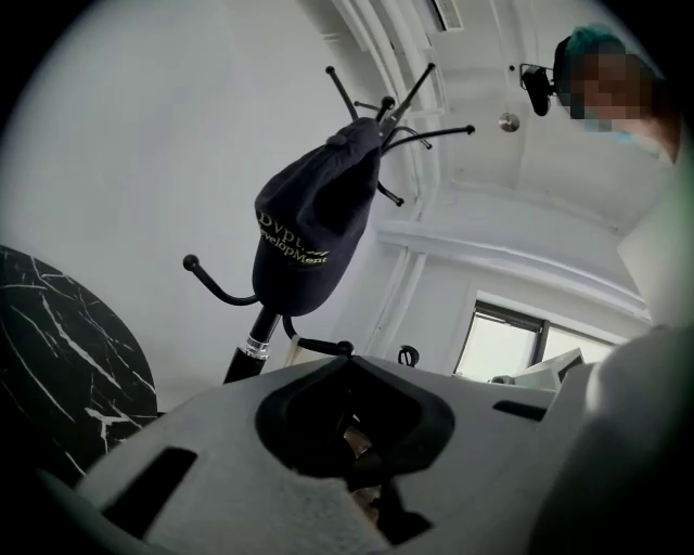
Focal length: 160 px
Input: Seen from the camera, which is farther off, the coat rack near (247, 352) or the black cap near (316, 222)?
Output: The coat rack.
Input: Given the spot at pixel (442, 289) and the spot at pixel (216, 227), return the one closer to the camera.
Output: The spot at pixel (216, 227) is nearer.
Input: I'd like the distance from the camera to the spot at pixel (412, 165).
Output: The depth is 4.8 feet.
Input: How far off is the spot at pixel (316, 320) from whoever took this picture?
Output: Its depth is about 4.4 feet.
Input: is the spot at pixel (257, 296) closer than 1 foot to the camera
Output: yep
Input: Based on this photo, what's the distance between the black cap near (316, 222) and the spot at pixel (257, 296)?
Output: approx 0.5 feet
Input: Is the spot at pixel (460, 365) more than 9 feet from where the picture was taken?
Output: nope
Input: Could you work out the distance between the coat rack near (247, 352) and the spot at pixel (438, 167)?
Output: approx 6.6 feet
